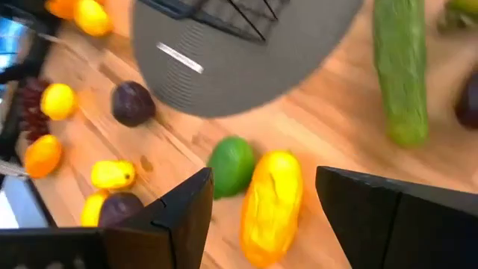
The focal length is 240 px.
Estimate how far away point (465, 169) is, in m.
0.187
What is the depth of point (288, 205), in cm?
20.6
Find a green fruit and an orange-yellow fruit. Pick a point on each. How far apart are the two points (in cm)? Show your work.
Green fruit: pixel (231, 163), depth: about 24.0 cm
Orange-yellow fruit: pixel (43, 150), depth: about 45.4 cm
Offset across the image: about 36.6 cm
Depth offset = 45.4 - 24.0 = 21.4 cm
Total distance = sqrt(offset across the image^2 + depth offset^2) = sqrt(36.6^2 + 21.4^2) = 42.4 cm
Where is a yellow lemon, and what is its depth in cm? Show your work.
Position in the image: (58, 99)
Edges: (57, 84), (57, 119)
Size in pixels = 119 - 84 = 35 px
Real size: about 6.9 cm
Depth = focal length * real size / size in pixels = 240 * 6.9 / 35 = 47.3 cm
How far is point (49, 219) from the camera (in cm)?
50.0
